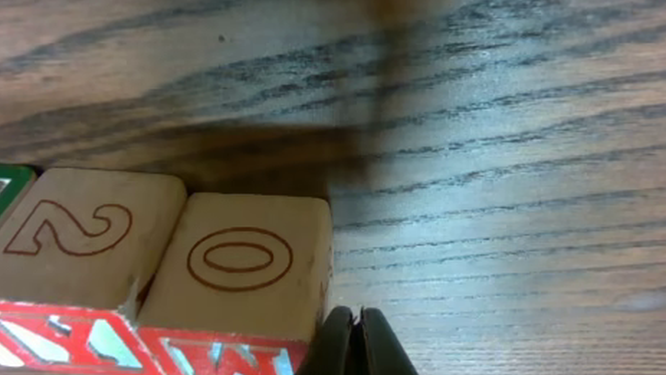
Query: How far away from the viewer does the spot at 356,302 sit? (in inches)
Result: 5.0 in
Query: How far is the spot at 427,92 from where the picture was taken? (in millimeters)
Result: 75 mm
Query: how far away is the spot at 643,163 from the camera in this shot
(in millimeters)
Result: 81 mm
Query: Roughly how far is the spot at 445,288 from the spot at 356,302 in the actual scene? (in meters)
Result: 0.025 m
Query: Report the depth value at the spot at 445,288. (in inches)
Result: 4.6 in
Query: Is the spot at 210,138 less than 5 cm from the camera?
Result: no
